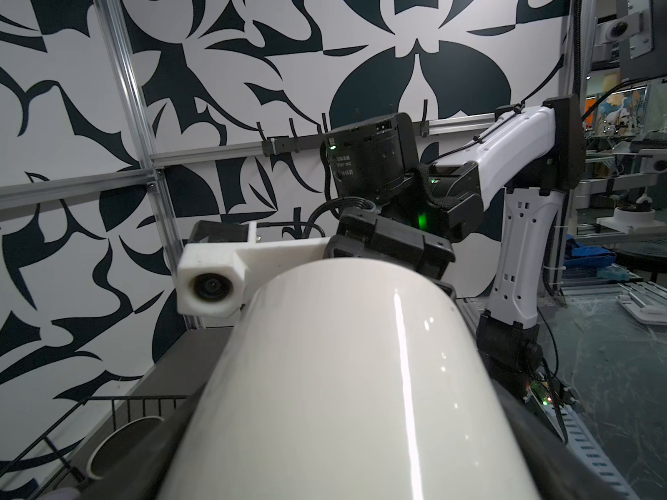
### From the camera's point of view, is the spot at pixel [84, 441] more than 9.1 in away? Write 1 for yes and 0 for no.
1

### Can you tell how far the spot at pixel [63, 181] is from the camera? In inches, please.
about 21.4 in

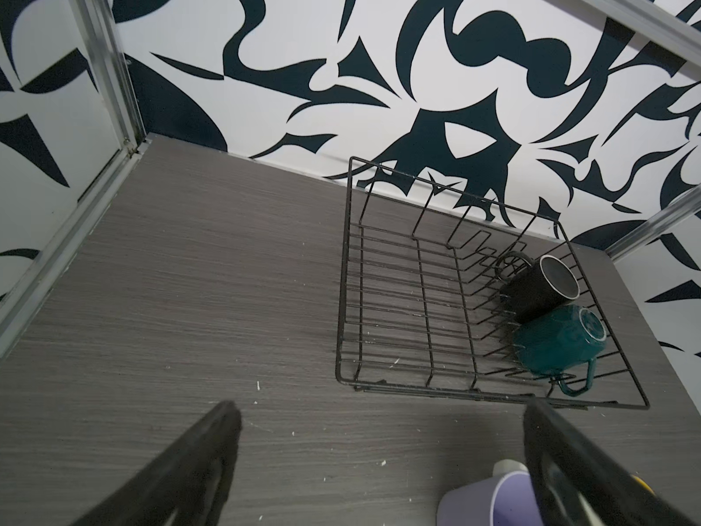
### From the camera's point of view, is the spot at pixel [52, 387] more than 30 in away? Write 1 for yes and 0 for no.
0

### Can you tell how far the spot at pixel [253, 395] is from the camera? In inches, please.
about 14.0 in

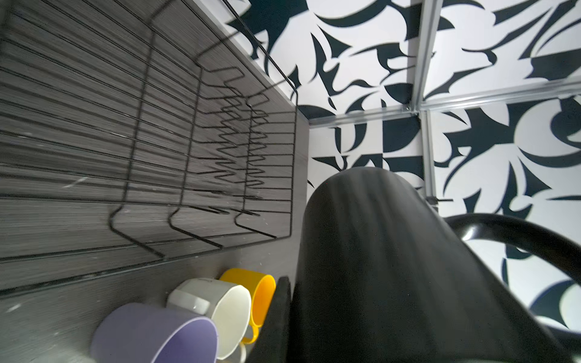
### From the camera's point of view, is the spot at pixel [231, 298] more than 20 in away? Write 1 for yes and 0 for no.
0

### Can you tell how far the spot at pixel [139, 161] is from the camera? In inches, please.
about 10.2 in

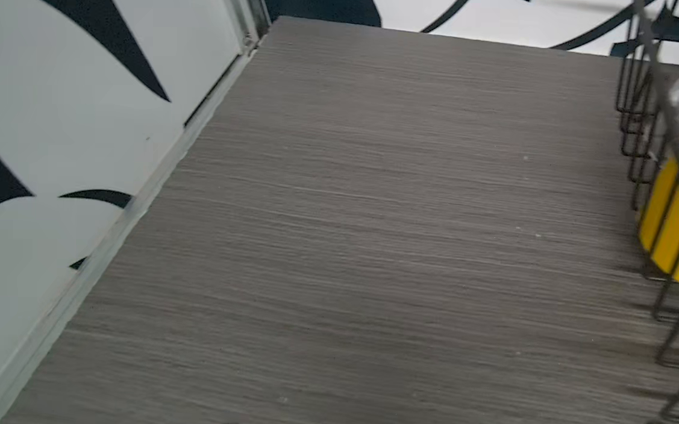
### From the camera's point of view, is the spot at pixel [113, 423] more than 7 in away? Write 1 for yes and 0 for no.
1

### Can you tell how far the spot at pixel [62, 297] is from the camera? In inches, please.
about 13.3 in

